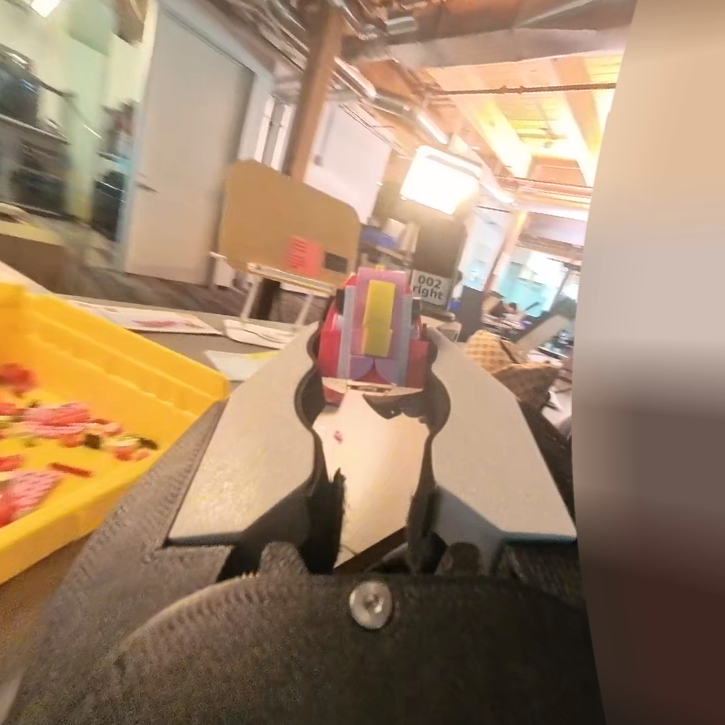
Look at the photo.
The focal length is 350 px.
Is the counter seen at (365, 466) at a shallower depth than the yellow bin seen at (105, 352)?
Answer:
nope
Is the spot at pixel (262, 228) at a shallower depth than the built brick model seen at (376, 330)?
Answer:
nope
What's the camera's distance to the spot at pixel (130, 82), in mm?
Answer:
4030 millimetres
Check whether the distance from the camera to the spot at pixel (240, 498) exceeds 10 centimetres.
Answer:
nope
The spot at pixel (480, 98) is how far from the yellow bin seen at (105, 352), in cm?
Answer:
528.3 centimetres
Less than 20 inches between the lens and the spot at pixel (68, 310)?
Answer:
yep
